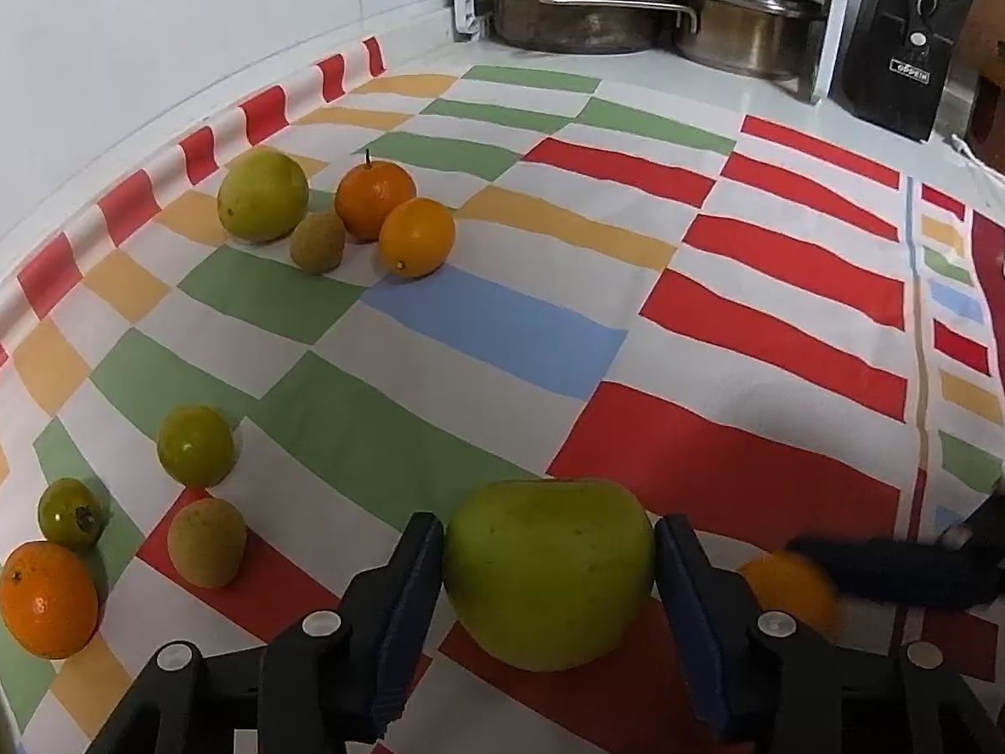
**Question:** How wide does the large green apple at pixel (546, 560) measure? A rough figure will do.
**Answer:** 5 cm.

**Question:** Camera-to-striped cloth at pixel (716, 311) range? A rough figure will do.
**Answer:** 21 cm.

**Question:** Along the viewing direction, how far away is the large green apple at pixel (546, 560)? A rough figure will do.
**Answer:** 10 cm.

